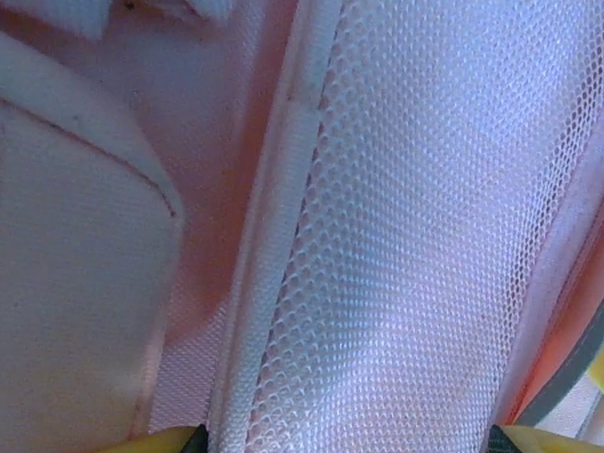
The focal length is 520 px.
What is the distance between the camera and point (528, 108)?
10.3 cm
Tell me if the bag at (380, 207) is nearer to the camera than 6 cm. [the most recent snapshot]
No
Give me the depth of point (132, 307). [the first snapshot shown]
7.9 cm
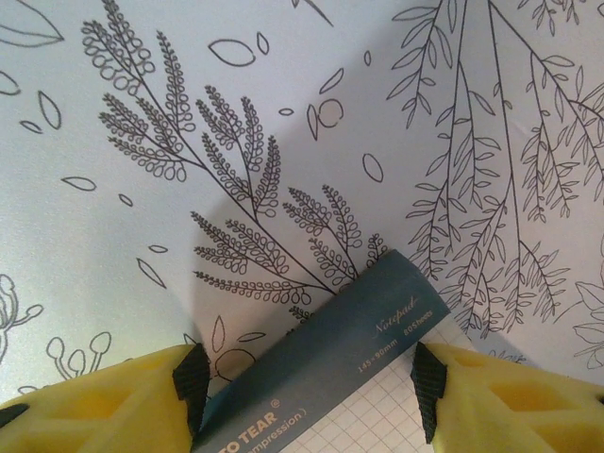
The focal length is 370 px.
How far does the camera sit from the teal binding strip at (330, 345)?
8.7 cm
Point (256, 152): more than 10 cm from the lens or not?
No
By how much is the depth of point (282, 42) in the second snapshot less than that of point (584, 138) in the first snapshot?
4.1 cm
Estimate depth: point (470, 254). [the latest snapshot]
10.2 cm
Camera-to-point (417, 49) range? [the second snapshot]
8.1 cm
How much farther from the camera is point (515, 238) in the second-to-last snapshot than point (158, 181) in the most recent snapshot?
3.2 cm
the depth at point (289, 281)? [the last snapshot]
9.2 cm
